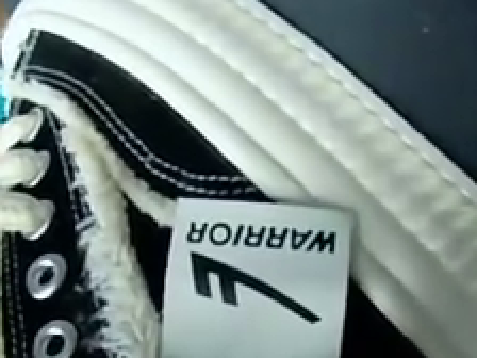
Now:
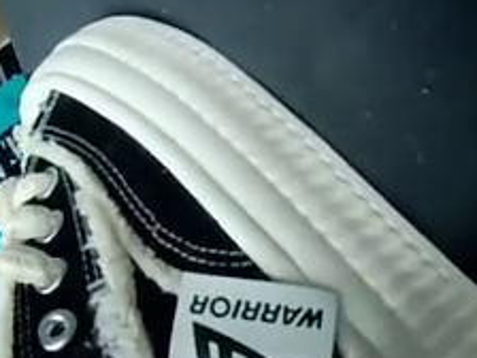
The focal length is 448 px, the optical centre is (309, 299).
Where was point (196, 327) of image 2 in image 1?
[194, 257]
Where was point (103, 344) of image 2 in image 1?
[94, 286]
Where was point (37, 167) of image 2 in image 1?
[21, 109]
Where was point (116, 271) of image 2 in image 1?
[105, 207]
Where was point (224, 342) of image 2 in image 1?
[226, 272]
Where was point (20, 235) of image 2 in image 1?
[6, 182]
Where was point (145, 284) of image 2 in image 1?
[140, 219]
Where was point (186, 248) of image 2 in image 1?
[182, 177]
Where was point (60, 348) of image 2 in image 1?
[50, 295]
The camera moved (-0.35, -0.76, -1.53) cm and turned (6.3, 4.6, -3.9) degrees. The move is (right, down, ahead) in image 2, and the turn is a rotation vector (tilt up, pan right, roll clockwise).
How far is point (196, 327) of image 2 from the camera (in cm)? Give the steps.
Match in image 1: (194, 257)
Lens distortion: small
Without the rotation = (194, 257) rotated by (-6.3, -4.6, 3.9) degrees = (157, 297)
Parallax in x = 157 - 196 = -39 px
Pixels from centre = 157 - 309 = -152 px
Depth = (focal length · move right - pixels from centre · move ahead) / parallax = (448 · (-0.35) - (-152) · (-1.53)) / (-39) = (-156.8 - 232.56) / (-39) = -389.36 / (-39) = 10.0 cm
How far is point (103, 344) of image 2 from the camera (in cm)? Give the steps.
Match in image 1: (94, 286)
Lens distortion: too large to triangulate
Estimated depth ≈ 10.2 cm
